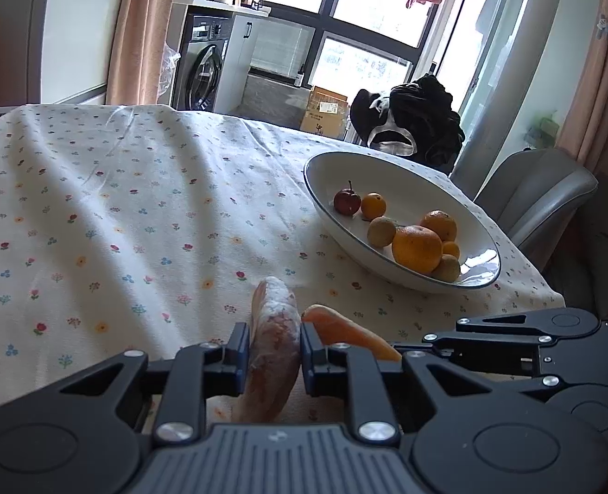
* **camera range to the bench near (94, 199):** 23.0 centimetres
* **camera range to the surface at (278, 471):** 4.8 centimetres
* **camera range to the wide white bowl near (377, 167):** 38.5 centimetres
* **camera range to the surface at (48, 91):** 66.7 centimetres
* **camera range to the pale pinkish-orange peeled segment near (273, 348):** 12.9 centimetres
* **camera range to the surface at (84, 252):** 18.6 centimetres
* **more distant of the surface at (413, 98) / the surface at (285, 375):** the surface at (413, 98)
* **sensor-to-surface at (24, 331) distance:** 13.6 centimetres
